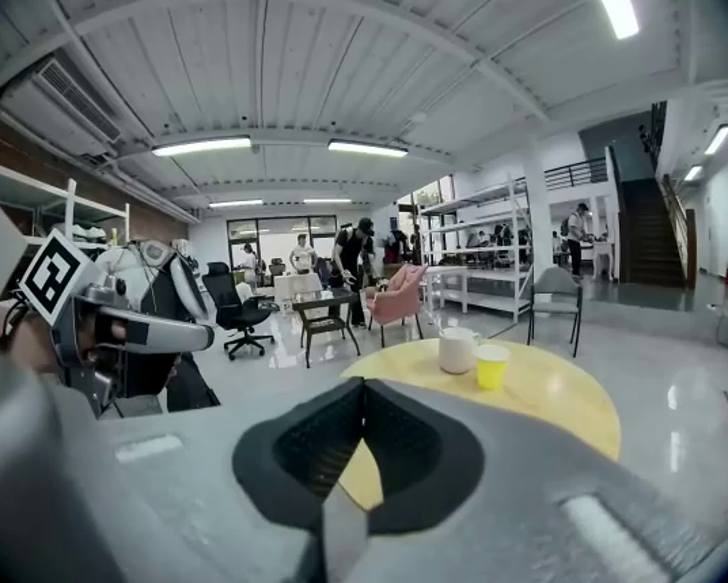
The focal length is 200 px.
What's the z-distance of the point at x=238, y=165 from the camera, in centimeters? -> The depth is 305.1 cm.
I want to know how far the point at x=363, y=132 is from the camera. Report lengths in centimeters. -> Depth: 266.1 cm.
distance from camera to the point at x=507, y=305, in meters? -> Maybe 2.777 m.
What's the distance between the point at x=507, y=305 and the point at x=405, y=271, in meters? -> That's roughly 1.677 m.
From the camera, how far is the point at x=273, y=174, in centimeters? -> It's roughly 375.5 cm from the lens.
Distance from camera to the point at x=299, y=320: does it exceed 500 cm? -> no
